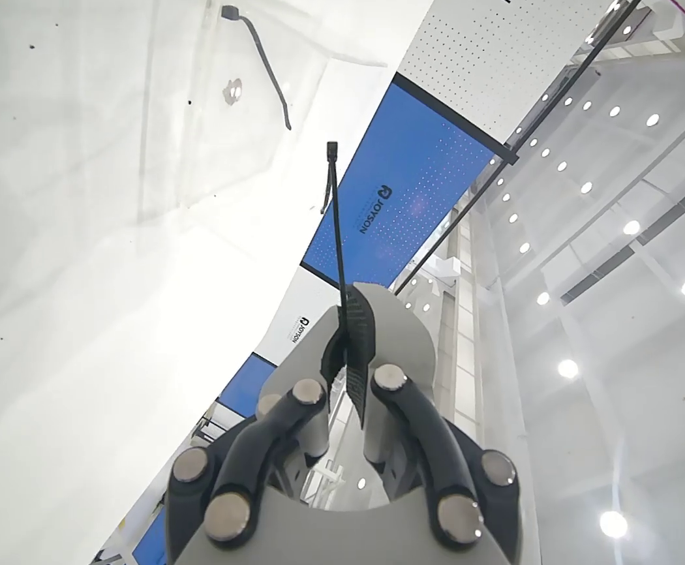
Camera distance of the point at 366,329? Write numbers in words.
ten centimetres
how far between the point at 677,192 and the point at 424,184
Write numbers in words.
two hundred ninety centimetres
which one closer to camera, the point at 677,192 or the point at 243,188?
the point at 243,188
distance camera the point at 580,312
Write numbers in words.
three hundred twenty-four centimetres
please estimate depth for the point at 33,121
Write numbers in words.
eight centimetres
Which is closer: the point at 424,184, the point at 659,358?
the point at 424,184
